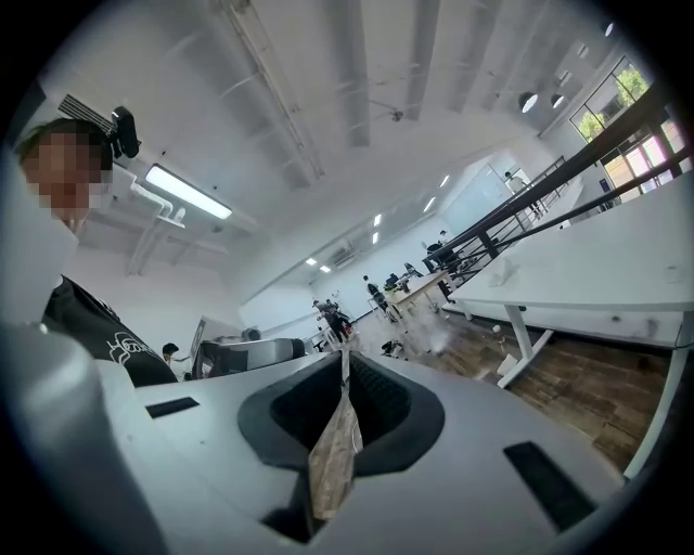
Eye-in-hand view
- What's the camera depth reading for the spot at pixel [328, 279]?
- 6.09 m.
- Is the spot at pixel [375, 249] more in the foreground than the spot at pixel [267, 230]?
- No.
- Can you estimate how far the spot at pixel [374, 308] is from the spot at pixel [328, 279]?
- 2.03 m.
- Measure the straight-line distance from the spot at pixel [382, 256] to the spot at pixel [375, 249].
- 0.34 m.
